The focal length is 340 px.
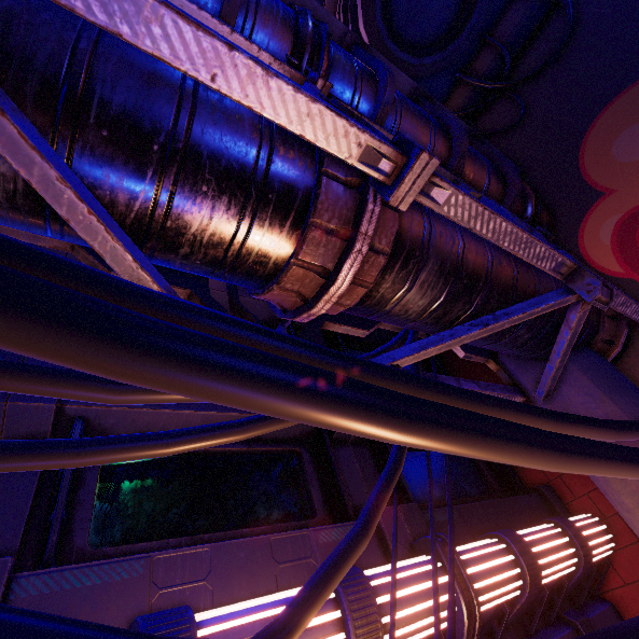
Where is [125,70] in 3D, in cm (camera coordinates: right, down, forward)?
(-100, -129, 179)

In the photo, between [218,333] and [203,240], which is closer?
[218,333]

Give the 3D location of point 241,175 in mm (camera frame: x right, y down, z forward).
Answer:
(-477, -889, 2122)

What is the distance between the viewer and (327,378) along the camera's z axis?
105cm

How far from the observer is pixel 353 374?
161cm

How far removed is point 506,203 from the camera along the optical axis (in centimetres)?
590

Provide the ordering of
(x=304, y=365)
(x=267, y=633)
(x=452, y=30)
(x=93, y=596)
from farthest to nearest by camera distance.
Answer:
(x=452, y=30), (x=93, y=596), (x=267, y=633), (x=304, y=365)

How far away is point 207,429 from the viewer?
181cm

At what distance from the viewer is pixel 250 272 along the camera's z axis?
255 centimetres

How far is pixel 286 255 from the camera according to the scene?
2.49 m

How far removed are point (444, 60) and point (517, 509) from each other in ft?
31.0

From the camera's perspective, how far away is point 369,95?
174 inches

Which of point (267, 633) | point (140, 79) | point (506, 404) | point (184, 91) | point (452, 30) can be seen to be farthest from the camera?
point (452, 30)

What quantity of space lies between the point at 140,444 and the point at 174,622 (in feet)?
7.33

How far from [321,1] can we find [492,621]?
9.11 meters

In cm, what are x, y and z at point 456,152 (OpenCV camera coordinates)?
(202, -246, 507)

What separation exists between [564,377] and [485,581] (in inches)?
117

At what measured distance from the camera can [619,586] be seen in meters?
6.71

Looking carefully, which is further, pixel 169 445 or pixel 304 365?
pixel 169 445

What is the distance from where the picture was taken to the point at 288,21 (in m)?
3.82

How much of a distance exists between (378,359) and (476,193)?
2847 millimetres

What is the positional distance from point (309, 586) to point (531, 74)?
32.6ft
